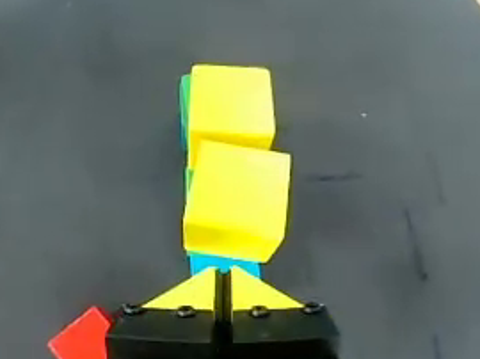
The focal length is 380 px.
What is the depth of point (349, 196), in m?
0.213
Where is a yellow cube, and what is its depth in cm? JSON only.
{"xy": [235, 210], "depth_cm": 11.0}
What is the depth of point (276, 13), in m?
0.302
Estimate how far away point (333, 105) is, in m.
0.251
